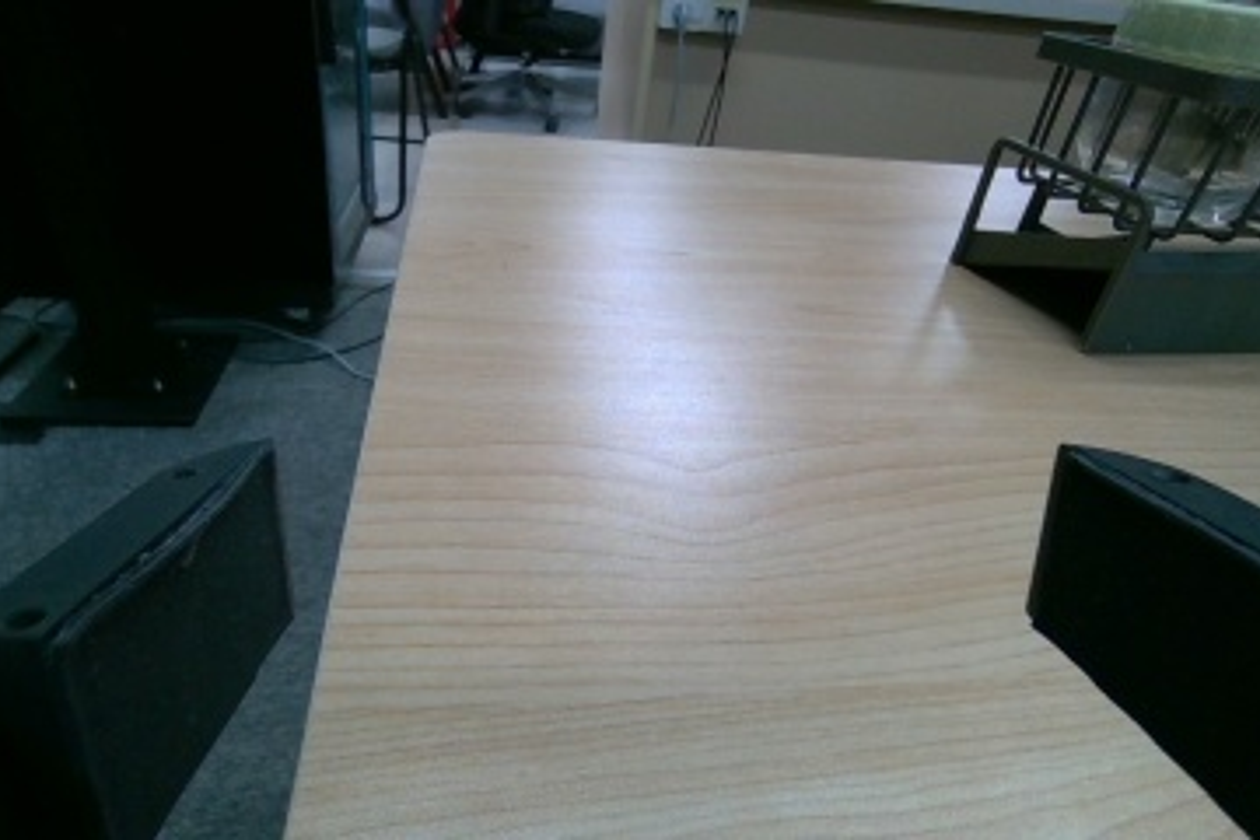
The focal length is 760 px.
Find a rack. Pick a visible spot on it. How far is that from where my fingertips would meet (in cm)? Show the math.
Where the fingertips would meet: at (653, 470), depth ~ 11.4 cm
Rack: at (1167, 285), depth ~ 28.6 cm
Ahead = object depth - fingertip depth = 28.6 - 11.4 = 17.2 cm
Right of the fingertips ~ 21.0 cm
Down from the fingertips ~ -5.9 cm
Total distance = sqrt(ahead**2 + right**2 + down**2) = sqrt(17.2**2 + 21.0**2 + (-5.9)**2) = 27.8 cm
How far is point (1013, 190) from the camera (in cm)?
44.3
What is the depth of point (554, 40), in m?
2.980
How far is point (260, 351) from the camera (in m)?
1.458
